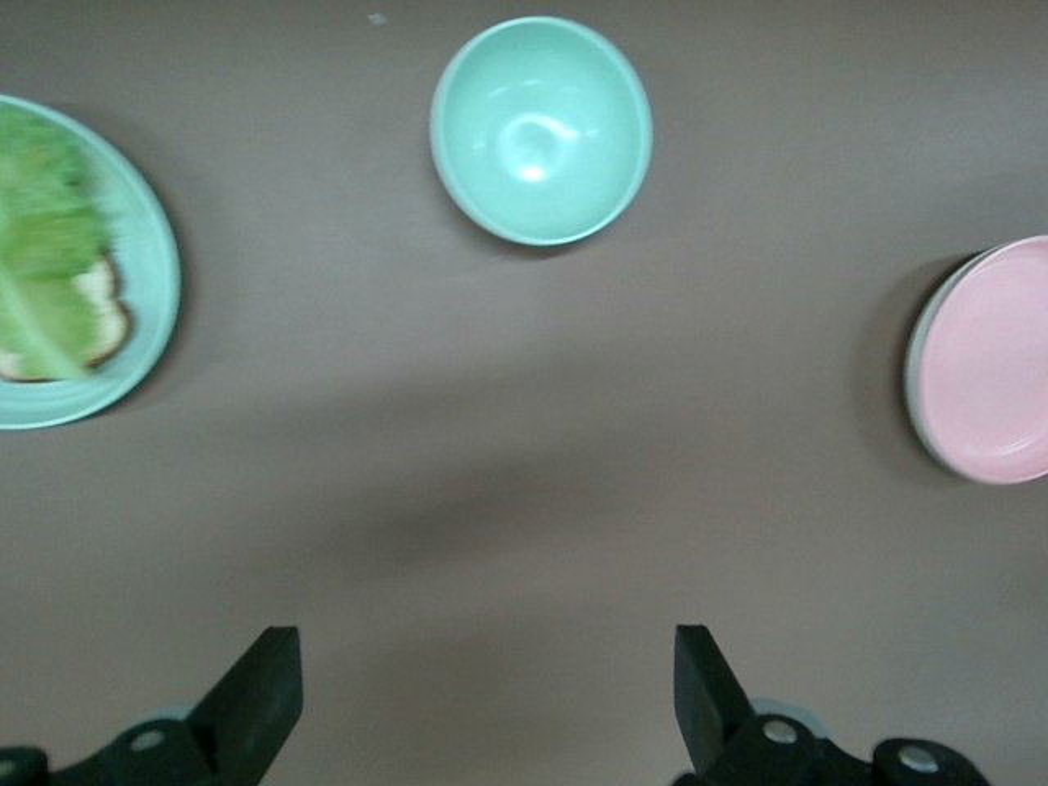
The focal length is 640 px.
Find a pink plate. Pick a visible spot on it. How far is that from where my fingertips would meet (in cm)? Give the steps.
Where the fingertips would meet: at (489, 639), depth ≈ 16.4 cm
Pink plate: at (976, 364), depth ≈ 51.6 cm
Ahead = object depth - fingertip depth = 51.6 - 16.4 = 35.2 cm
Right of the fingertips ≈ 37.8 cm
Down from the fingertips ≈ -9.1 cm
Distance = √(ahead² + right² + down²) = √(35.2² + 37.8² + (-9.1)²) = 52.4 cm
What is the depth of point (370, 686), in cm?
48.6
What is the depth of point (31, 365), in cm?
37.8
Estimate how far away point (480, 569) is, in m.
0.485
